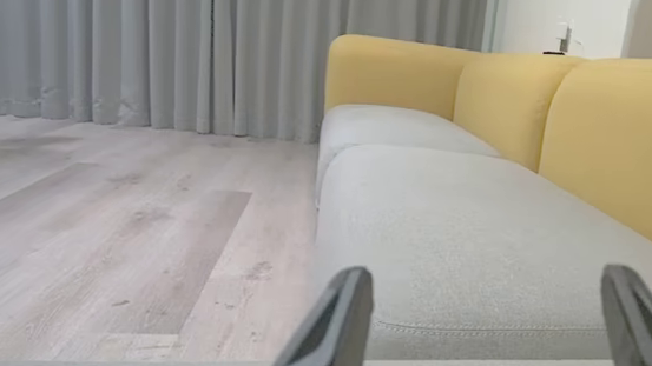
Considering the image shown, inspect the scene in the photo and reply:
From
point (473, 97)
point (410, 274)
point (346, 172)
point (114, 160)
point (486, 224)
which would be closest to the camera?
point (410, 274)

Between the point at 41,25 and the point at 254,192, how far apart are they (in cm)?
194.3

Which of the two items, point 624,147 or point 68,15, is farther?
point 68,15

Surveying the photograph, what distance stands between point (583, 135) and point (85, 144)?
248.7cm

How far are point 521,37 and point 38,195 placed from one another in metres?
2.141

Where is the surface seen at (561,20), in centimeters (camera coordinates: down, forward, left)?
(-69.6, 232.3, -97.4)

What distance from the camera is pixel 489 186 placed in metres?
1.139

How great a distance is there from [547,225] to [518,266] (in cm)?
21.9

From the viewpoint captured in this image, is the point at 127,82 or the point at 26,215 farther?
the point at 127,82

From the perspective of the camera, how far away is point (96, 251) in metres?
1.715

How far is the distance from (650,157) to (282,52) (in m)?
2.895

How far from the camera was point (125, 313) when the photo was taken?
1356 mm

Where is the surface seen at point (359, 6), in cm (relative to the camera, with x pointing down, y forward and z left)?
(-105.9, 363.9, -21.6)

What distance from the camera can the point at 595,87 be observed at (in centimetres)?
131.2

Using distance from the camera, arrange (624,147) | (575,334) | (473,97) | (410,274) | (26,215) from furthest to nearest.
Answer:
(473,97), (26,215), (624,147), (410,274), (575,334)

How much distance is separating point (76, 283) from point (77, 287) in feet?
0.094

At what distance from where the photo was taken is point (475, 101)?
237.2 centimetres

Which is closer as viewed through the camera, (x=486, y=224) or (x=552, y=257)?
(x=552, y=257)

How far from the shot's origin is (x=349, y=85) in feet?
9.417

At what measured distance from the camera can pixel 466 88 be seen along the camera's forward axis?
2.588m

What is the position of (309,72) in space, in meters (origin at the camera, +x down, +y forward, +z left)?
(-0.665, 3.713, 0.075)

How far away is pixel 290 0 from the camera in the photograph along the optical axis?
11.929ft

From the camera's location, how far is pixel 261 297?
146.0cm
